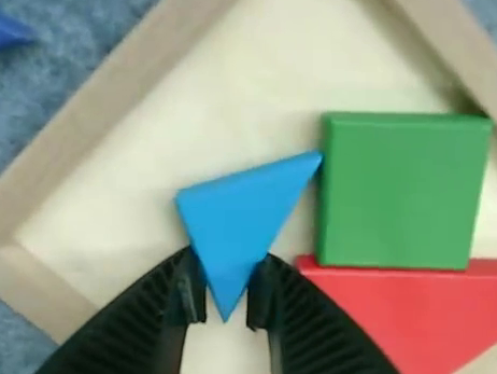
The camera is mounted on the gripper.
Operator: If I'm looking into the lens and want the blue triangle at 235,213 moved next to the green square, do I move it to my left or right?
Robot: Left.
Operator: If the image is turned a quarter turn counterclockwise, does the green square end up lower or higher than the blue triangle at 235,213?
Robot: Higher.
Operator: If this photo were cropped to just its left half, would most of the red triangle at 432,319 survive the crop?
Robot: No.
